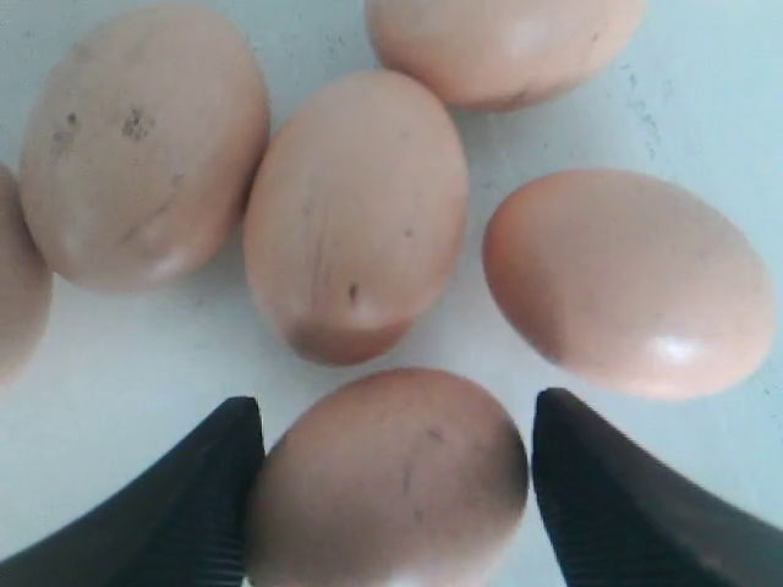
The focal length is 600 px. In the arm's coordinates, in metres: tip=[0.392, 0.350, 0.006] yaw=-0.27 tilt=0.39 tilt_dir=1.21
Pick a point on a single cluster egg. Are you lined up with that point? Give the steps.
Single cluster egg: pixel (392, 491)
Going straight down, the gripper lands at: (397, 438)
Offset right in the image ≈ -0.003 m
Offset up in the image ≈ -0.002 m
Image right, in the arm's axes = (cos(yaw), sin(yaw)) = (cos(-0.27), sin(-0.27)) = (0.964, -0.267)
Image up, in the arm's axes = (-sin(yaw), cos(yaw)) = (0.267, 0.964)
Move = offset right · image right + offset up · image up = -0.003 · (0.964, -0.267) + (-0.002) · (0.267, 0.964) = (-0.003, -0.001) m
Target = tip + move = (0.392, 0.350) + (-0.003, -0.001) = (0.389, 0.349) m
Length of the move = √((-0.003)² + (-0.001)²) = 0.003 m
Lined up (within 0.02 m)? 0.003 < 0.02, so yes
